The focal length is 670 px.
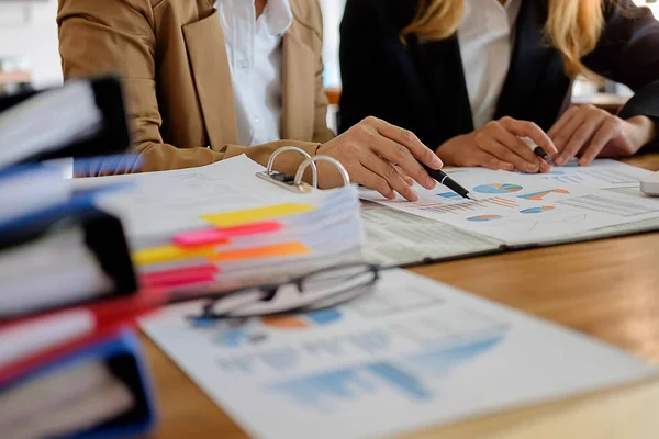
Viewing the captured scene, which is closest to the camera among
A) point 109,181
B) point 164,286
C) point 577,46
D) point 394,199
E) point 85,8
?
point 164,286

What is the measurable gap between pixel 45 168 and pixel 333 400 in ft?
0.52

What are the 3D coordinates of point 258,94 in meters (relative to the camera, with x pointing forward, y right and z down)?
(1.29, -0.14, -0.24)

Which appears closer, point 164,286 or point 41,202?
point 41,202

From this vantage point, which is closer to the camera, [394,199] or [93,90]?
[93,90]

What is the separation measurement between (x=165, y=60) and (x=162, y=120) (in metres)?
0.10

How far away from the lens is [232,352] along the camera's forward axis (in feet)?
1.16

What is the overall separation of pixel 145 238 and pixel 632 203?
0.54 m

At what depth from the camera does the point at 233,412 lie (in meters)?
0.29

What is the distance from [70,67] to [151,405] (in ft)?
2.74

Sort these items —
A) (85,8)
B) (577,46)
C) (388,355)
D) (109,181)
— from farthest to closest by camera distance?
(577,46) → (85,8) → (109,181) → (388,355)

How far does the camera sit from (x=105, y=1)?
1.01 meters

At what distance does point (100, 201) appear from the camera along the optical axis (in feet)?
1.05

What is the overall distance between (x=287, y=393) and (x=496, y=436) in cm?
9

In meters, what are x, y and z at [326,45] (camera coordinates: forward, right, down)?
(4.97, -0.02, -1.30)

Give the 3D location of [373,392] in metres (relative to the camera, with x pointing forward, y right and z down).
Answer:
(0.30, 0.02, 0.08)

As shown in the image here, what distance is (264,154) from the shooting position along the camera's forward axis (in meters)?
0.84

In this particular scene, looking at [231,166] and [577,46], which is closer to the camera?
[231,166]

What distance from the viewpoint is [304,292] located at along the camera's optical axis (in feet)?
1.41

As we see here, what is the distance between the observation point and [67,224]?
27 centimetres

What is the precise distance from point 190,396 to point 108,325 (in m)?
0.07

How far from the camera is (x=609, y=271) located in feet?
1.67

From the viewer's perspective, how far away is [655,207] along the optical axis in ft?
2.32
